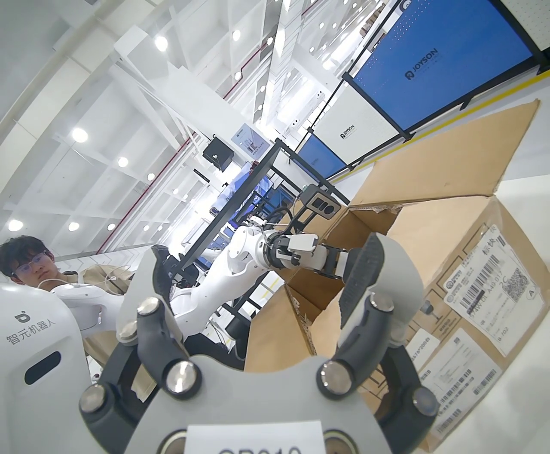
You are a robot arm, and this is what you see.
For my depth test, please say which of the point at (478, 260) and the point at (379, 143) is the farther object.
the point at (379, 143)
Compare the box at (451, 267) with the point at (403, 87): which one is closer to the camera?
the box at (451, 267)
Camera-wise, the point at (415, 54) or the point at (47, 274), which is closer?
the point at (47, 274)
